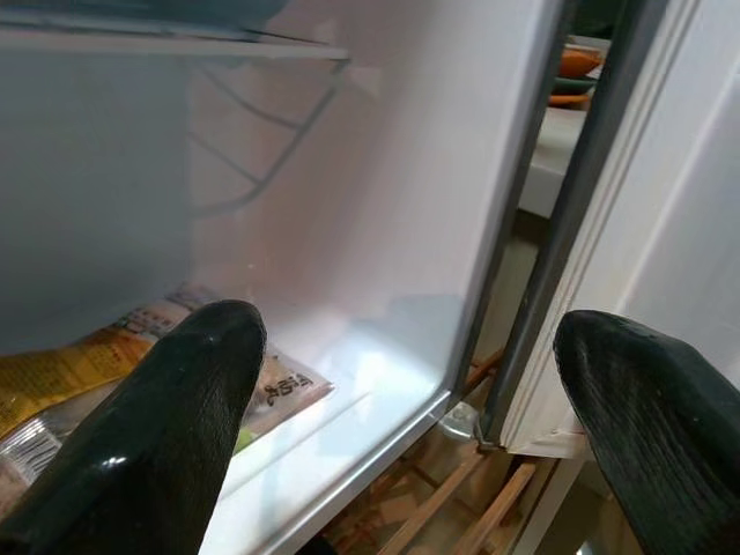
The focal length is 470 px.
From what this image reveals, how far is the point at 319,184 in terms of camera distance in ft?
1.067

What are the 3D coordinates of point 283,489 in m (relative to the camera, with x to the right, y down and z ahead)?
(-0.044, 0.105, 0.230)

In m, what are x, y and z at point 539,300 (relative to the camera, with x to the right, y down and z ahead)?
(0.092, 0.011, 0.256)

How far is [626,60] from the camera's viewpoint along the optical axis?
0.633 feet

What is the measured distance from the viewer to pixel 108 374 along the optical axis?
24.0 cm

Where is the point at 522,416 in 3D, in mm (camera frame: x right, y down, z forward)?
(93, 86, 289)

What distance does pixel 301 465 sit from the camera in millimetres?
243

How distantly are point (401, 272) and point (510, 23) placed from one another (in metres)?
0.155

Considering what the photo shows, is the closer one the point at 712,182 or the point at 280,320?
the point at 712,182

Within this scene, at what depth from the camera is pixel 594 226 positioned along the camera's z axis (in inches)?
8.71

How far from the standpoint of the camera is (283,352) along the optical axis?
0.987 ft

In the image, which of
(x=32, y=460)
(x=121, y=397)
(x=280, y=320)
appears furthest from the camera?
(x=280, y=320)

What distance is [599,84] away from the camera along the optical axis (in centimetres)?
20.5

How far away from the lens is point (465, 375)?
0.304 m

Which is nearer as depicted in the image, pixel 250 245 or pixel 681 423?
pixel 681 423

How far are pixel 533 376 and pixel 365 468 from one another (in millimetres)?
111

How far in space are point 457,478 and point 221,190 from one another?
0.258 m

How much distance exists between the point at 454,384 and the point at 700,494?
0.801ft

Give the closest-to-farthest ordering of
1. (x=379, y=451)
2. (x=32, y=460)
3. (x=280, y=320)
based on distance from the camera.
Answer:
1. (x=32, y=460)
2. (x=379, y=451)
3. (x=280, y=320)

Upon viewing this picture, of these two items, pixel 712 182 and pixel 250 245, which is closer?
pixel 712 182

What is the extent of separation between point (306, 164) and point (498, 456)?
0.783ft

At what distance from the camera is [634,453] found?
0.074m

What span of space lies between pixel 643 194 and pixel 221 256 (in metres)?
0.284
